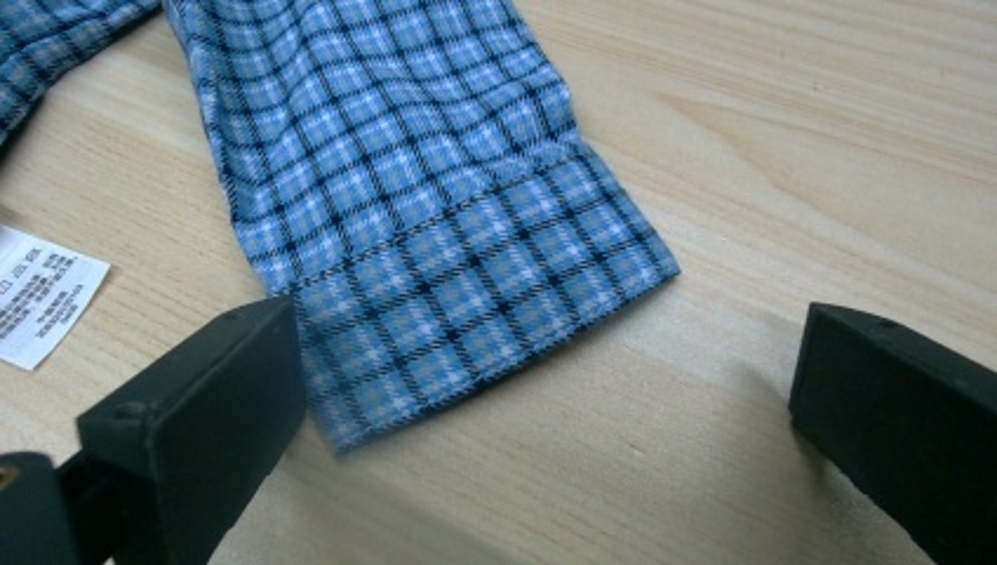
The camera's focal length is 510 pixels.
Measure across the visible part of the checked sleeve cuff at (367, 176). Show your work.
Physical size ≈ 8.1 cm
Edges: (237, 234), (568, 88)
Size in pixels = √((568 - 237)² + (234 - 88)²) = 362 px
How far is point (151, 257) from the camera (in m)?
0.11
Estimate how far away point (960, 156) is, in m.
0.13
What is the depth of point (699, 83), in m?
0.14
